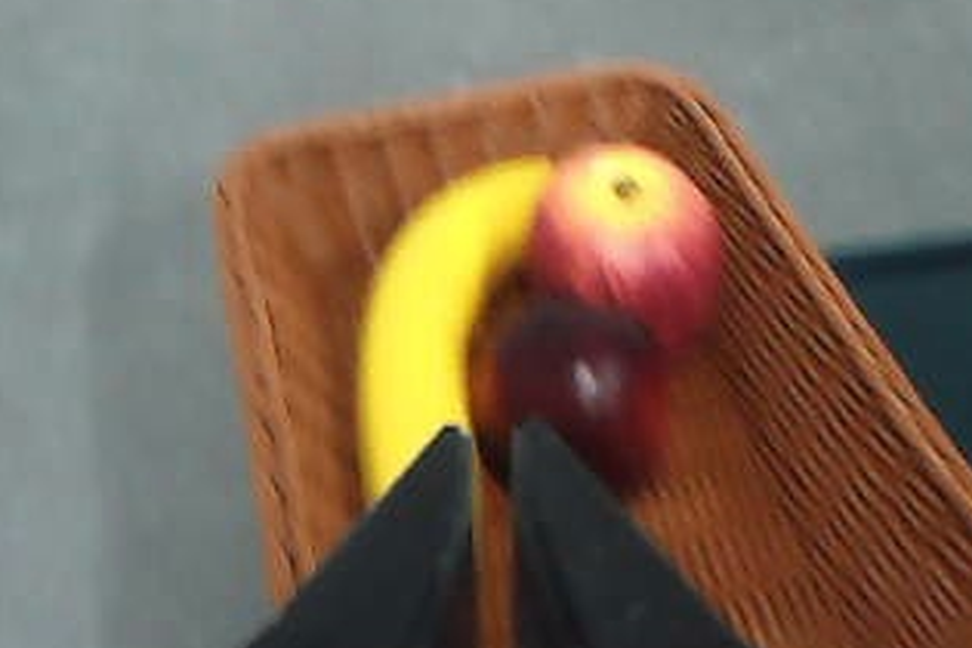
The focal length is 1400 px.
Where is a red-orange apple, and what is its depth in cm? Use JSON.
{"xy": [627, 232], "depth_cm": 46.7}
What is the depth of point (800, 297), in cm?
46.3
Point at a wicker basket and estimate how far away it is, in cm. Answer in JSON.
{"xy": [819, 504], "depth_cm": 44.1}
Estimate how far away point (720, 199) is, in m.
0.51
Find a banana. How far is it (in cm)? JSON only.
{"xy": [461, 236], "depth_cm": 50.3}
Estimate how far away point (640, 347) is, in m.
0.43
